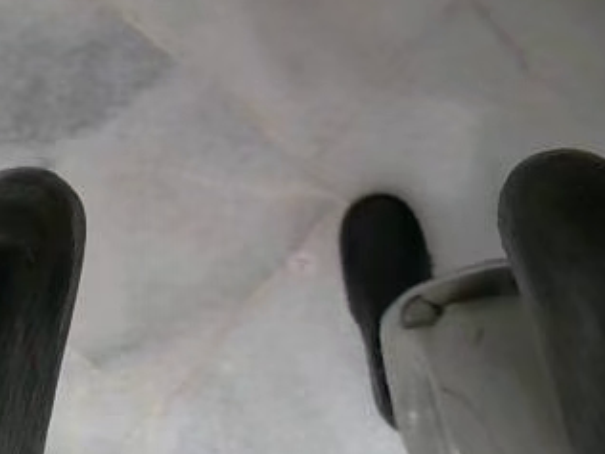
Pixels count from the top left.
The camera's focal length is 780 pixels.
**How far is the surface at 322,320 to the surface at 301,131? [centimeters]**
15.9 centimeters

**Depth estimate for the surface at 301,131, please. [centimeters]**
64.2 centimeters

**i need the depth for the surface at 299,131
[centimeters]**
64.2 centimeters

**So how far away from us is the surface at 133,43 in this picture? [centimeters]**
63.3 centimeters

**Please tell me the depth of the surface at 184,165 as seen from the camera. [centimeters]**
64.6 centimeters

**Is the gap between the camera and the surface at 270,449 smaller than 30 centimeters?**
no

